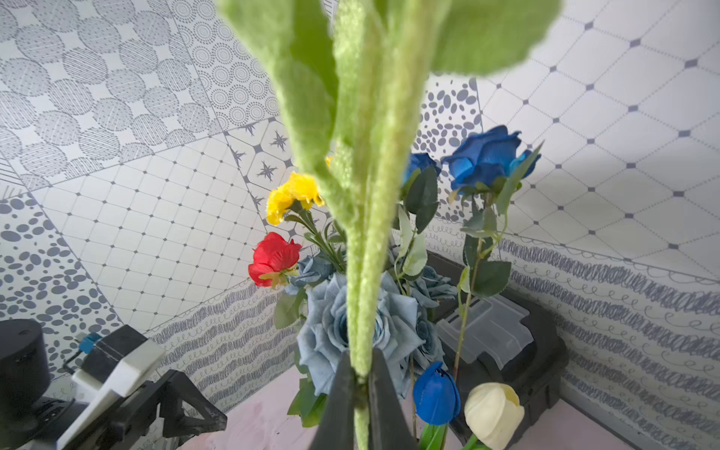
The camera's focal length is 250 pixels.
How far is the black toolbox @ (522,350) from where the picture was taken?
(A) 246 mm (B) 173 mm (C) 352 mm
C
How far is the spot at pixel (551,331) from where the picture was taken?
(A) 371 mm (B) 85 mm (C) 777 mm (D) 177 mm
A
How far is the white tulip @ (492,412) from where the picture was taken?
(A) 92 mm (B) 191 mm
B
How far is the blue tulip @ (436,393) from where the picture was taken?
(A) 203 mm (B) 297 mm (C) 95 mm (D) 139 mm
A
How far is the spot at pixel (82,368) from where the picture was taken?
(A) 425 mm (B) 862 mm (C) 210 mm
C
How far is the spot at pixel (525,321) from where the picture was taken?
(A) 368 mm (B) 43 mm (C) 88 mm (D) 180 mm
A
